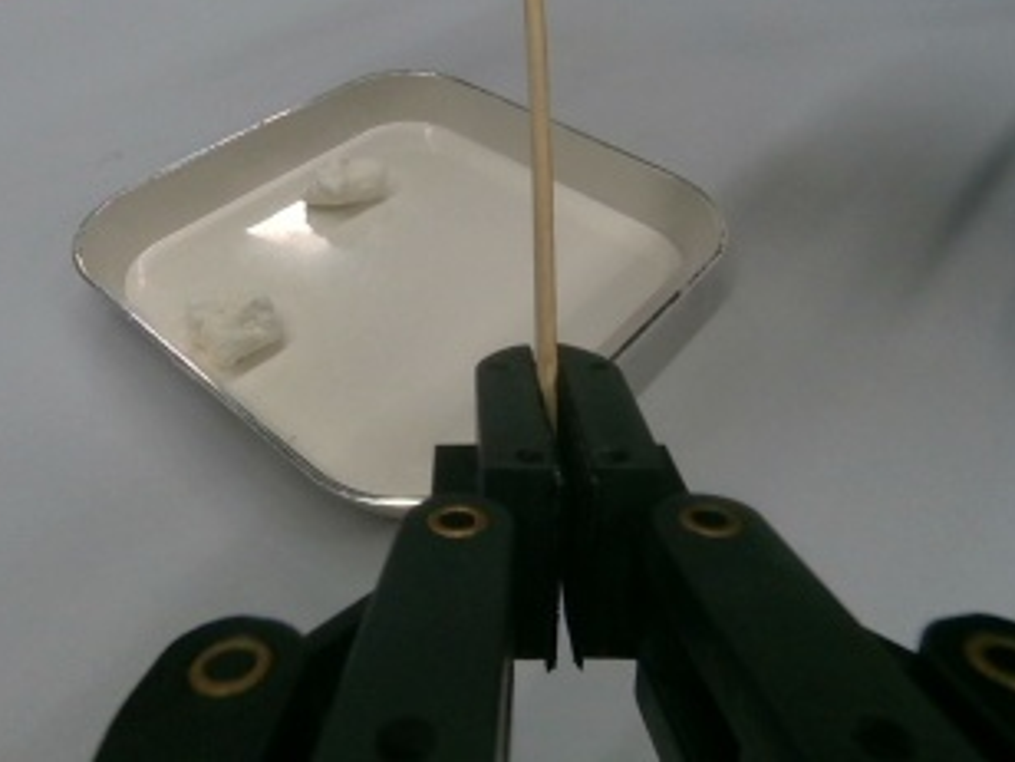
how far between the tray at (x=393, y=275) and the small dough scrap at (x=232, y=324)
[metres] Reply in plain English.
The estimated distance from the small dough scrap at (x=232, y=324) to the tray at (x=393, y=275) is 0.053 metres.
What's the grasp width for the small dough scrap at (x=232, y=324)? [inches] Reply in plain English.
To grasp the small dough scrap at (x=232, y=324), the gripper must open about 0.7 inches.
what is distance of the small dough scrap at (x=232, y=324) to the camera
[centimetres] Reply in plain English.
In camera coordinates, the small dough scrap at (x=232, y=324) has a depth of 18.7 centimetres.
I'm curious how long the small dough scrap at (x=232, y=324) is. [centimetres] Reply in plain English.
The overall length of the small dough scrap at (x=232, y=324) works out to 2.4 centimetres.
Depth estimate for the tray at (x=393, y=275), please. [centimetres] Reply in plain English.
Measured from the camera, the tray at (x=393, y=275) is 21.8 centimetres away.
